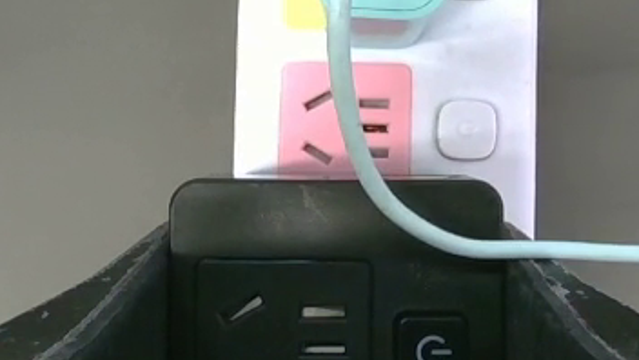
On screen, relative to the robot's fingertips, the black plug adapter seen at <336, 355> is lower.
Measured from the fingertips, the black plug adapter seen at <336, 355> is 30 millimeters away.
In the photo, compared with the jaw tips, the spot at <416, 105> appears higher.
